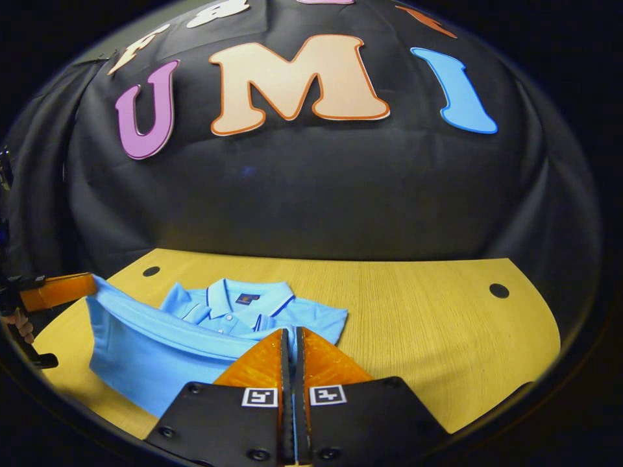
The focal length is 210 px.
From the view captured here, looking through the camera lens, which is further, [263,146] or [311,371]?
[263,146]

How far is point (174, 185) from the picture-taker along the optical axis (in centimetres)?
41.3

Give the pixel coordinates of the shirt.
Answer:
[168, 344]

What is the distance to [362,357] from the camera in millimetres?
224

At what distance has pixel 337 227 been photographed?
0.447 meters

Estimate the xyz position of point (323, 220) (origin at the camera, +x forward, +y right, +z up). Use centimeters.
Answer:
(44.2, 2.6, 3.1)

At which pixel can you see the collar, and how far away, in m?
(243, 298), 0.358 m

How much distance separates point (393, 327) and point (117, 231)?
843 millimetres

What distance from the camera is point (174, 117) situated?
32.3 centimetres

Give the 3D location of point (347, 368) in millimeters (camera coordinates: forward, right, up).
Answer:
(81, 20, -75)

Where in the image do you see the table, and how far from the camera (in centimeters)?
(427,325), 26.2 centimeters

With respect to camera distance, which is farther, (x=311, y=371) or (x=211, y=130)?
(x=211, y=130)

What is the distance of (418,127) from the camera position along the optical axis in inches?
12.92

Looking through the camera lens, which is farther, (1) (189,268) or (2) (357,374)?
(1) (189,268)

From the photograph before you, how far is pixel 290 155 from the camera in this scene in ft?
1.250

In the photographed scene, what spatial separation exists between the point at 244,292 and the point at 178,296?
136 mm

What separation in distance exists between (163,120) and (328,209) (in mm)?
464

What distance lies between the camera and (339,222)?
0.441m

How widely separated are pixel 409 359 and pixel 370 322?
98mm

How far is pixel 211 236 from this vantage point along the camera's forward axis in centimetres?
48.7
